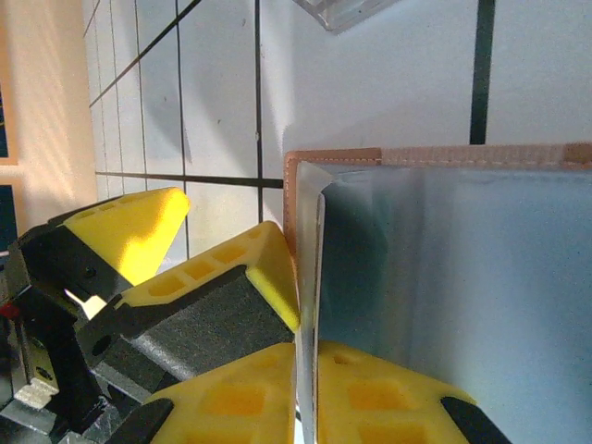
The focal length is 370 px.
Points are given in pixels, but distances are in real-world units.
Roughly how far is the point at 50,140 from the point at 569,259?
0.719 metres

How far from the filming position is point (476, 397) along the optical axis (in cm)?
8.5

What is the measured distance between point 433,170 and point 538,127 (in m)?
0.023

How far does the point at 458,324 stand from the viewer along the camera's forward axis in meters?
0.086

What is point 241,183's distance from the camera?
0.594 ft

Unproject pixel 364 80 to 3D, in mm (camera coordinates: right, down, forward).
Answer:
(21, -44, 111)

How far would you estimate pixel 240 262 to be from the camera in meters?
0.116

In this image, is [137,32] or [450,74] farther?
[137,32]

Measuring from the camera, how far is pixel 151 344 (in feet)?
0.307

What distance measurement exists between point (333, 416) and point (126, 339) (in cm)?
6.1

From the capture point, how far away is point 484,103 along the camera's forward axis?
0.083 meters

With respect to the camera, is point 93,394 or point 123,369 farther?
point 93,394

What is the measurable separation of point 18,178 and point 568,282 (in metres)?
0.723

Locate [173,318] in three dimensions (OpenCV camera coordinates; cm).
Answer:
(-3.2, 2.5, 9.6)

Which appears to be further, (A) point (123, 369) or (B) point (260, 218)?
(B) point (260, 218)

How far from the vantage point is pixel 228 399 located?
7.1 centimetres

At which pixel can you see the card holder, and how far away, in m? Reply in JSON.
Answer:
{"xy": [462, 259], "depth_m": 0.083}

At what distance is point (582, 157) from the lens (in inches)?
2.67
